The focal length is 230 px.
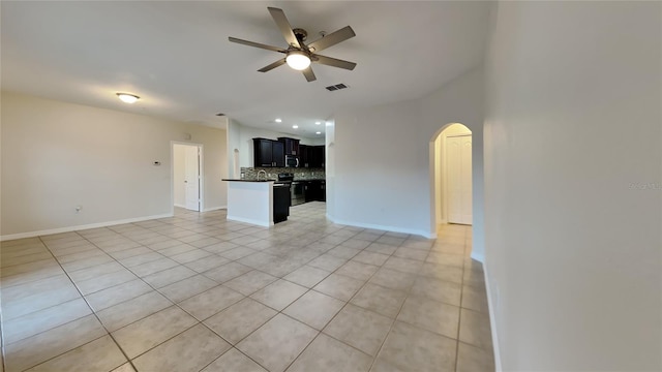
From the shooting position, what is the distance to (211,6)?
201cm

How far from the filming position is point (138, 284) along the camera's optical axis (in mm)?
2596

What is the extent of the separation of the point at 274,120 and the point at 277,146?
5.84 ft

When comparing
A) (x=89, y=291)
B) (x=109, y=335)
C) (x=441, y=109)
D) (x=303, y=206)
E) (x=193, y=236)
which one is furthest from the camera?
(x=303, y=206)

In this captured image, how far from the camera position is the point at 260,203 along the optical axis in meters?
5.42

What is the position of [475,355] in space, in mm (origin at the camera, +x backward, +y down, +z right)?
(-1613, 1194, 1013)

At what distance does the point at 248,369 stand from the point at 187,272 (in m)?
1.89

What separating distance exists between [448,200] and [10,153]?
871 cm

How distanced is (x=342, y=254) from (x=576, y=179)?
126 inches

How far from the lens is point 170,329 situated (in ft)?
6.16

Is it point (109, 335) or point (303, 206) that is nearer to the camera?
point (109, 335)

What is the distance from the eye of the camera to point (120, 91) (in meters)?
4.05

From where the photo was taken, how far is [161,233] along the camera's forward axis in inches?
188

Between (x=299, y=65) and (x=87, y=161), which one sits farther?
(x=87, y=161)

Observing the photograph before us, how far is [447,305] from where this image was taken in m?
2.17

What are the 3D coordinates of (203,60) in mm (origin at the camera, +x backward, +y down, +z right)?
(-2902, -1587, -1613)

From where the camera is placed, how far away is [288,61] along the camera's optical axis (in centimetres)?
237

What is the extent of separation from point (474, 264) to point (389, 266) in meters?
1.15

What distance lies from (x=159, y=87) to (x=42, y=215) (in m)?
3.68

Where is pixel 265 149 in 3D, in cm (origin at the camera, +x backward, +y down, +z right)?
(-755, -121, -216)

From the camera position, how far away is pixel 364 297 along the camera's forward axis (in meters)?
2.33

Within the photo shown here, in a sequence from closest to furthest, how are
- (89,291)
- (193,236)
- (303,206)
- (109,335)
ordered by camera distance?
1. (109,335)
2. (89,291)
3. (193,236)
4. (303,206)

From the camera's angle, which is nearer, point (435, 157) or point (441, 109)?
point (441, 109)
